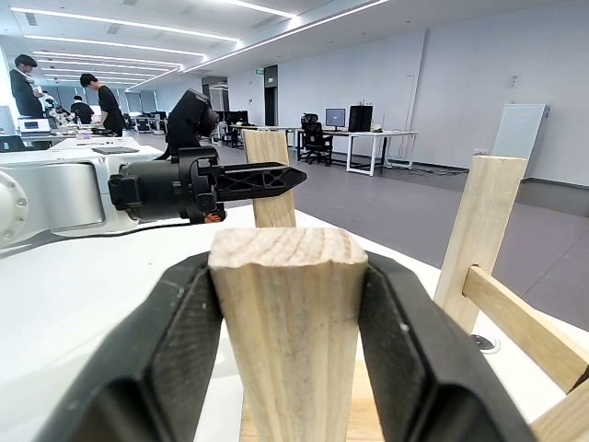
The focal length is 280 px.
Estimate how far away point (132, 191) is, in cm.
22.4
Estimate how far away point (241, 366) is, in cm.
9.8
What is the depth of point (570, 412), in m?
0.118
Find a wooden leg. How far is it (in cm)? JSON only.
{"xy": [289, 283], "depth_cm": 7.8}
